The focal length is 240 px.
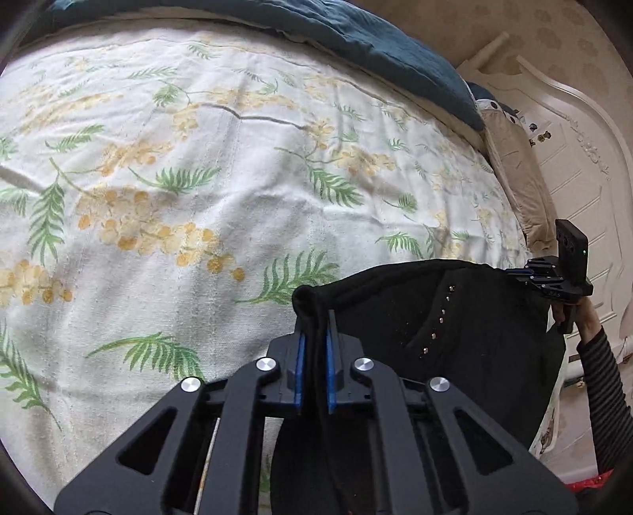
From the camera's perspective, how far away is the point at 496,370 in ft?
0.556

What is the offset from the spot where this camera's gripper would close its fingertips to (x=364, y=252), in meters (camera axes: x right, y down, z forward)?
(0.034, -0.038, 0.039)

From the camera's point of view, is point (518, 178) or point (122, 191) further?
point (518, 178)

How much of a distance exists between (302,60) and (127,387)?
41.4cm

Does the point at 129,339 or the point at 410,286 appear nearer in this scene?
the point at 129,339

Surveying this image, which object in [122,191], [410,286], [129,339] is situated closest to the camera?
[129,339]

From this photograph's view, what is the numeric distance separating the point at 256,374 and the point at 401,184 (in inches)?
9.16

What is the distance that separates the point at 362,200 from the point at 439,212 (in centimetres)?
12.7

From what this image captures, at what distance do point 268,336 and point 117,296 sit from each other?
7.8cm

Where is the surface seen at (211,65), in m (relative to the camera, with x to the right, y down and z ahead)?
(-0.112, -0.206, 0.183)

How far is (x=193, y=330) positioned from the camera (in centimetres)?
9.7

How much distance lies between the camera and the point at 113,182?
10.0cm

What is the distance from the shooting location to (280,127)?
183mm

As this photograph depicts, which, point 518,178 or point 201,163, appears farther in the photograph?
point 518,178

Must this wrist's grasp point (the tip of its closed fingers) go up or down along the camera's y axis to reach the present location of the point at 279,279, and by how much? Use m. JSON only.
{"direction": "up", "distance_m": 0.023}

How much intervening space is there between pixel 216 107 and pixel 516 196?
0.743 meters

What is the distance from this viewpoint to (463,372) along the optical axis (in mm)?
156

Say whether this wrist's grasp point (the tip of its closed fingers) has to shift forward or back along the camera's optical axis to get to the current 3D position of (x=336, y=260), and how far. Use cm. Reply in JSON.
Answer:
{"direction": "forward", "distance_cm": 2.3}

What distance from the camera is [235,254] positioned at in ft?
0.403

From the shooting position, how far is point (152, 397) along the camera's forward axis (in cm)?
7.5

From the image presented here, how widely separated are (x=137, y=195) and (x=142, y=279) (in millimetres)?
50

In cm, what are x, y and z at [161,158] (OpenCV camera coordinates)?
(-9.7, -6.1, 12.1)

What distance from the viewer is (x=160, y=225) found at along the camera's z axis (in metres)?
0.108

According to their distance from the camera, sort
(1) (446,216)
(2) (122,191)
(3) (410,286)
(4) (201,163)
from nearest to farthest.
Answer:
(2) (122,191)
(4) (201,163)
(3) (410,286)
(1) (446,216)

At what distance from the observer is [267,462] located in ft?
0.276

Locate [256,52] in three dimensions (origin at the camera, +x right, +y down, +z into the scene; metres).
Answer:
(-0.081, -0.276, 0.235)

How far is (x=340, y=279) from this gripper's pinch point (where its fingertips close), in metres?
0.032
